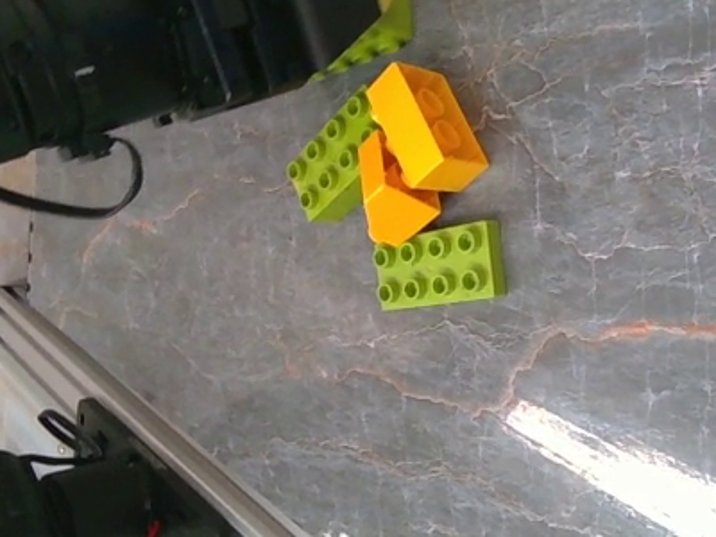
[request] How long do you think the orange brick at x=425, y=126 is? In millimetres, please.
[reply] 56 millimeters
